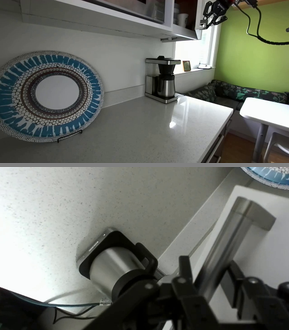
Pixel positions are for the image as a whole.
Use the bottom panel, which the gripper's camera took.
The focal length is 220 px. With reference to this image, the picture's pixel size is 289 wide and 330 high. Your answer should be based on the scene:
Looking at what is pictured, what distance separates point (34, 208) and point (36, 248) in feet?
0.354

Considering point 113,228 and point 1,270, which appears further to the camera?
point 113,228

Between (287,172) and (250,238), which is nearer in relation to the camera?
(250,238)

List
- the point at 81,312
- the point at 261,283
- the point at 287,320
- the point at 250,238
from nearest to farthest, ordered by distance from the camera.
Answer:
1. the point at 287,320
2. the point at 261,283
3. the point at 250,238
4. the point at 81,312

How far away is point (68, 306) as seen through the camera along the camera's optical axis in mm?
731

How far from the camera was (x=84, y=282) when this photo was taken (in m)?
0.735

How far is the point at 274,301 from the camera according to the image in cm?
9.5

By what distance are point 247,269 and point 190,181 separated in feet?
2.237

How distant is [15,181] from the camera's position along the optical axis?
0.534 m

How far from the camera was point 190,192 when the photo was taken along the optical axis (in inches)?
32.12

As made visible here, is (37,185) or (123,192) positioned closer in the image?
(37,185)

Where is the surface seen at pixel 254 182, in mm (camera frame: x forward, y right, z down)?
(795, 411, -245)

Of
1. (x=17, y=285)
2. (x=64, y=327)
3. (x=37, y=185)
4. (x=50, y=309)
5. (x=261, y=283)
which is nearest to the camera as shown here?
(x=261, y=283)

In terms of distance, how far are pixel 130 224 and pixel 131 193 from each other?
10.4cm

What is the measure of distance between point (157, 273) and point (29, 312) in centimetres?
70.8

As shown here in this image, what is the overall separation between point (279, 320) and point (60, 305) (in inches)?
28.41

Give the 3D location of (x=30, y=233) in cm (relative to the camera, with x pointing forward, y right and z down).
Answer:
(59.5, -28.9, -3.7)

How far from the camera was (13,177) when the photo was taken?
0.529 m

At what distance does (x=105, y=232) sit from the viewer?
27.10 inches

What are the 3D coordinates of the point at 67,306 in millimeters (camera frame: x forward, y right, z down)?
(726, -242, 183)

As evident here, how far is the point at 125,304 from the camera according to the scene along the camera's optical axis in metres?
0.106

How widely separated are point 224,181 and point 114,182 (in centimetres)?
47.1

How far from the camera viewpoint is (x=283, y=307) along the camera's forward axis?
0.091 m
